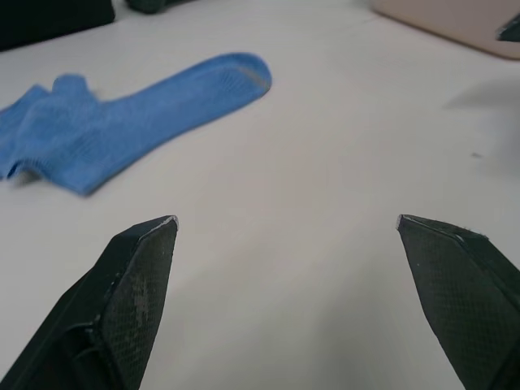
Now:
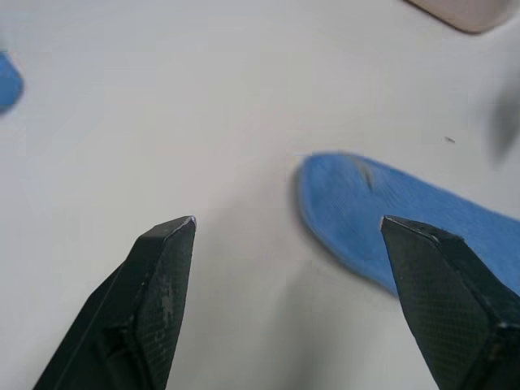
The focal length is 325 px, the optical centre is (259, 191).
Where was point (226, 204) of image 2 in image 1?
[247, 196]
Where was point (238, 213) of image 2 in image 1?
[256, 203]
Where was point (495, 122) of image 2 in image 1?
out of view
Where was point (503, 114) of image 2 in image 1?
out of view
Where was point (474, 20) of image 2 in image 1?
out of view
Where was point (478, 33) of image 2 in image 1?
out of view
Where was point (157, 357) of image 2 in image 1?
on the gripper
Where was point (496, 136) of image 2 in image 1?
out of view
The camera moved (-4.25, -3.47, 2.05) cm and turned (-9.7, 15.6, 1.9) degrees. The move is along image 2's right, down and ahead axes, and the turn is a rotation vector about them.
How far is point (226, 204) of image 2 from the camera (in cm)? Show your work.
Same point in image 1: (247, 196)
Lens distortion: small
Without the rotation = (247, 196) rotated by (9.7, -15.6, -1.9) degrees = (153, 141)
Shift in x = 153 - 226 = -73 px
Pixels from centre = 153 - 259 = -106 px
Depth = (focal length * move right - pixels from centre * move ahead) / shift = (325 * (-4.25) - (-106) * 2.05) / (-73) = (-1381.25 - (-217.3)) / (-73) = -1163.95 / (-73) = 15.9 cm
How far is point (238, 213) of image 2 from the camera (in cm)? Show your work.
Same point in image 1: (256, 203)
Lens distortion: small
Without the rotation = (256, 203) rotated by (9.7, -15.6, -1.9) degrees = (164, 148)
Shift in x = 164 - 238 = -74 px
Pixels from centre = 164 - 259 = -95 px
Depth = (focal length * move right - pixels from centre * move ahead) / shift = (325 * (-4.25) - (-95) * 2.05) / (-74) = (-1381.25 - (-194.75)) / (-74) = -1186.5 / (-74) = 16.0 cm
